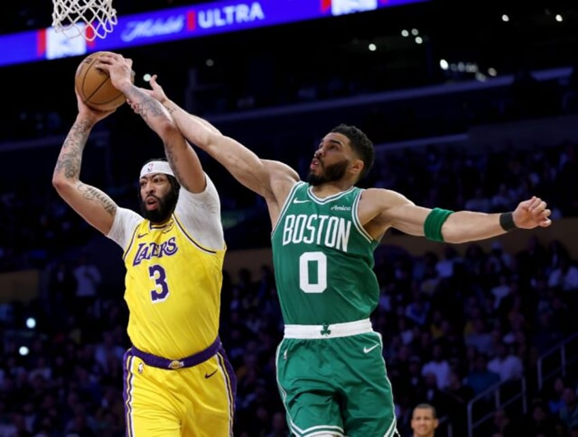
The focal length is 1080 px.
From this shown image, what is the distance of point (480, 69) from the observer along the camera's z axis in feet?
80.7

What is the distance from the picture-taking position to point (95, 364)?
1742 centimetres

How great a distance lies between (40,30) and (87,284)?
16.0ft

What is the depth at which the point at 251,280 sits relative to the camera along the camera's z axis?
17859mm

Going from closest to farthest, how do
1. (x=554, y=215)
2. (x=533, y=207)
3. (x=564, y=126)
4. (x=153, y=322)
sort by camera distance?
(x=533, y=207), (x=153, y=322), (x=554, y=215), (x=564, y=126)

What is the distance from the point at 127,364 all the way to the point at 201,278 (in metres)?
0.70

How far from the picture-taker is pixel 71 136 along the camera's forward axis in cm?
717

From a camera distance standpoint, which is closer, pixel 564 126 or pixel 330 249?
pixel 330 249

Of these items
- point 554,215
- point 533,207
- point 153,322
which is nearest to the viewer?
point 533,207

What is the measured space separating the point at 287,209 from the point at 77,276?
47.4 feet

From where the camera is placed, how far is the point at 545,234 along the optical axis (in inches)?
663

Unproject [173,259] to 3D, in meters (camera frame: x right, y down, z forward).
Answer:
(-0.71, 0.25, 6.62)

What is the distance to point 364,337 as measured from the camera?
5.88 meters

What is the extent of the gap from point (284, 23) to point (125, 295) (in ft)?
32.9

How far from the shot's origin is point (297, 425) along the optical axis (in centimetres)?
567

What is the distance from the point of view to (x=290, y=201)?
6.13 meters

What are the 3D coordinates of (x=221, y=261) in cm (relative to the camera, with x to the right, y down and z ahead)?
(-42, 27, 678)

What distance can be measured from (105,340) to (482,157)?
708 cm

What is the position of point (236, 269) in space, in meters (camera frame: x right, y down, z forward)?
(-0.96, 0.93, 19.59)

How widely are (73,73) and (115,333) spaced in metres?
5.03

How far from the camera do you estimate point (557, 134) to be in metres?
19.7

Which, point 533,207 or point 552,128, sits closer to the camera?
point 533,207

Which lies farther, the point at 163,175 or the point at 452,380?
the point at 452,380
